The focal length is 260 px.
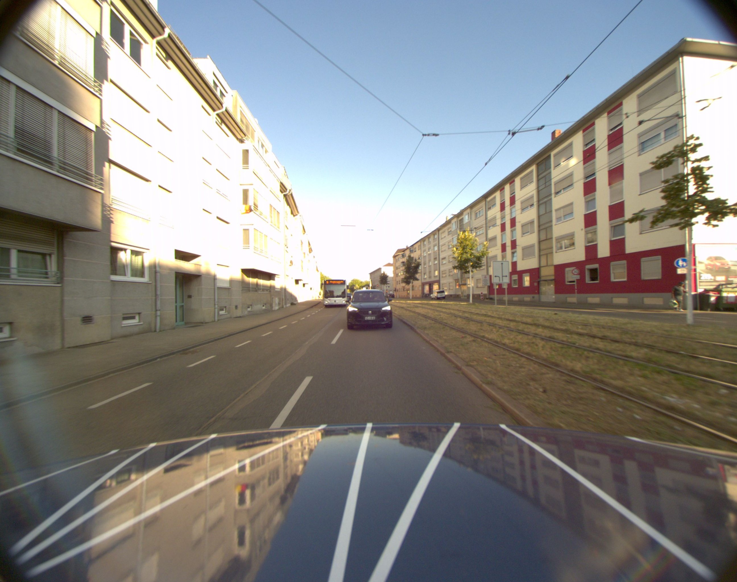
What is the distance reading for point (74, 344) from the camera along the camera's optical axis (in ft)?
24.4

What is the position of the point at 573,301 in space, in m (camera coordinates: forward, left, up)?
(23.79, -18.72, -0.74)

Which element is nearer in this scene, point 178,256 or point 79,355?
point 79,355

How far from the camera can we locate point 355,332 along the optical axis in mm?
10757

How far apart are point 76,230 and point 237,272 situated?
10106mm

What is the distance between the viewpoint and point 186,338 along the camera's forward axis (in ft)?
31.3

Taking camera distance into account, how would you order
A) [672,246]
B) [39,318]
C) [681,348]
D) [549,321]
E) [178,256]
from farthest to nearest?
[672,246] → [178,256] → [549,321] → [39,318] → [681,348]

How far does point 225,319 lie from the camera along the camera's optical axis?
1547 centimetres

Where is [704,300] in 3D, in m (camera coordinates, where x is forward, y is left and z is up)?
(15.08, -19.47, -0.38)

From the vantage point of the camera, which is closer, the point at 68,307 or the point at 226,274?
the point at 68,307

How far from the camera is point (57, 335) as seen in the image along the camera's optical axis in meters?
7.13

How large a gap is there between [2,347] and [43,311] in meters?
1.09

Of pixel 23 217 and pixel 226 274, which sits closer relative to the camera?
pixel 23 217

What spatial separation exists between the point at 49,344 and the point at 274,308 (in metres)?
15.9

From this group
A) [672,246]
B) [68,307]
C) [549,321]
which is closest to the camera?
[68,307]

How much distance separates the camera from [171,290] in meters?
11.2

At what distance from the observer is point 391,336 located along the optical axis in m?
8.98

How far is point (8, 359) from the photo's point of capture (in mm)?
6138

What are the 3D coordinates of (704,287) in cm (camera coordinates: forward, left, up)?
(1546, -1998, 37)

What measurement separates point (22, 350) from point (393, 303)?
73.2 ft

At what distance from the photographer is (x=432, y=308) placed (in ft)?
58.9

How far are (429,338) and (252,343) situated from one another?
591 cm

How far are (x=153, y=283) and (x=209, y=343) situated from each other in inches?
156
